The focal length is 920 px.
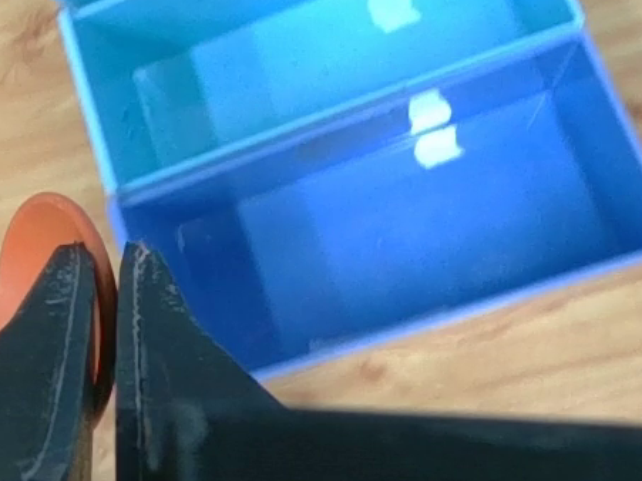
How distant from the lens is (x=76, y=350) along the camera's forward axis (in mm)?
99

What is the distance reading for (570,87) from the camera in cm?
34.5

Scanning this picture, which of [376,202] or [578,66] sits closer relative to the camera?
[578,66]

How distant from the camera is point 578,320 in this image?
14.79 inches

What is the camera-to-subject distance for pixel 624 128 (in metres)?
0.308

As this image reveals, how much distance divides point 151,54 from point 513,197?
15.8 cm

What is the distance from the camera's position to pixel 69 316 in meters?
0.108

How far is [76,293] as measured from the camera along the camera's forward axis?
117mm

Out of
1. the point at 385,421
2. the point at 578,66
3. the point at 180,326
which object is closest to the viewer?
the point at 385,421

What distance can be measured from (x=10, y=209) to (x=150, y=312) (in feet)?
1.043

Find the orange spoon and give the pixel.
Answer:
[32, 248]

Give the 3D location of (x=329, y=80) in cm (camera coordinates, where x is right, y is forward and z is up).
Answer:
(0.2, 39.4, 6.7)

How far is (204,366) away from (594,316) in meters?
0.300

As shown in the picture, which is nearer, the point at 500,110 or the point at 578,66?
the point at 578,66

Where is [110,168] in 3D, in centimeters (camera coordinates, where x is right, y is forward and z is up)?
(-7.5, 32.1, 2.5)

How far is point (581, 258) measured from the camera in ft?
1.232

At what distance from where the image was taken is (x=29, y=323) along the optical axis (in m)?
0.105

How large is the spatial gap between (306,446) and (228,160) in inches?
11.49
